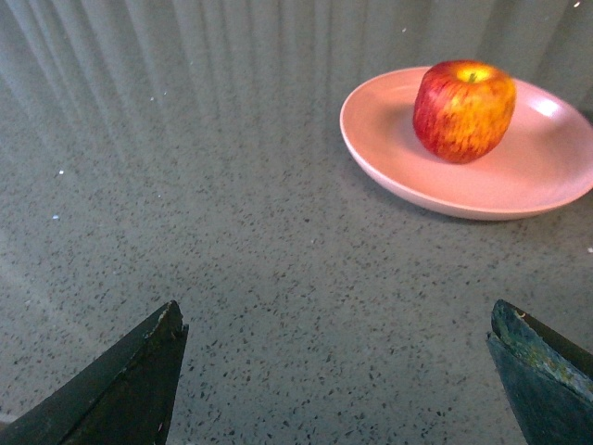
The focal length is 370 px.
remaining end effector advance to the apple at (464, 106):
181 mm
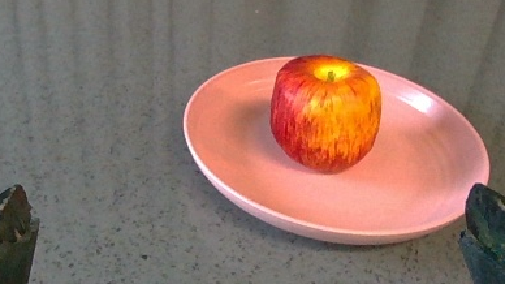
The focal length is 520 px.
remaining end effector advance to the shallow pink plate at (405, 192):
169 mm
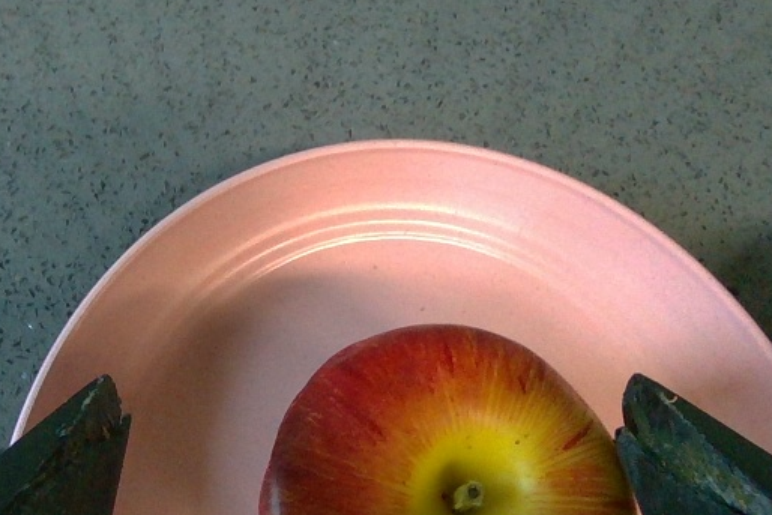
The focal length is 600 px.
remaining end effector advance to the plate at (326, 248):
84 mm
